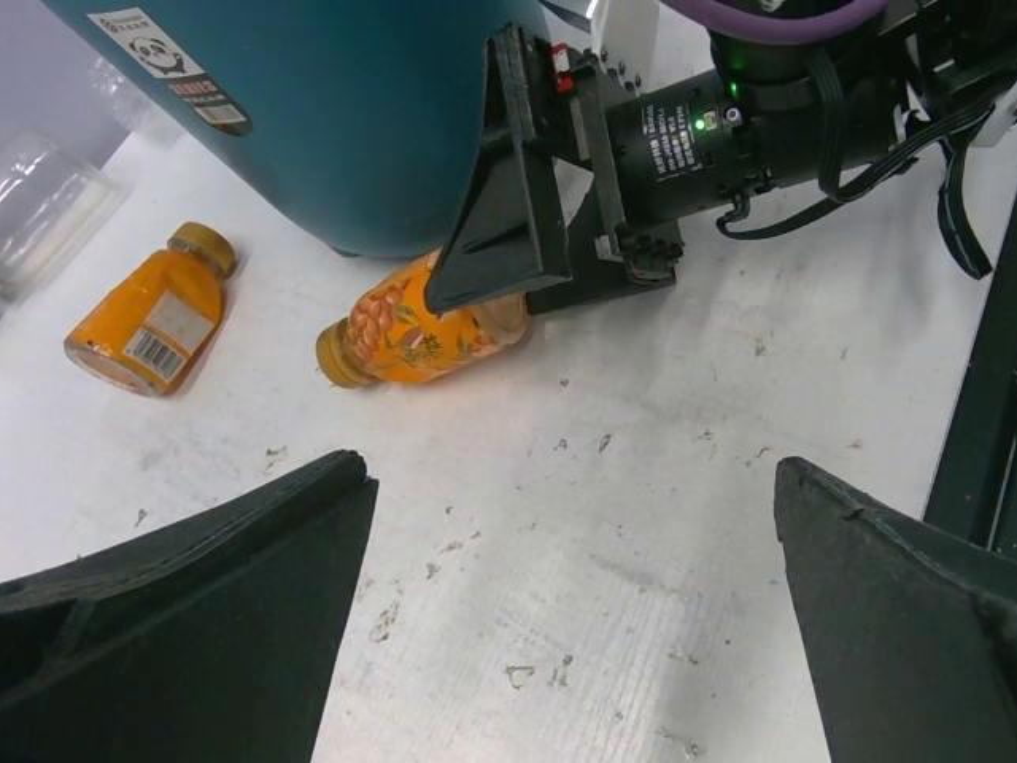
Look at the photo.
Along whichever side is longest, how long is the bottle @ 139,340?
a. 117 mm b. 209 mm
a.
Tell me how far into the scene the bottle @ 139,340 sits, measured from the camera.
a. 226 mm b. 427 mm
b.
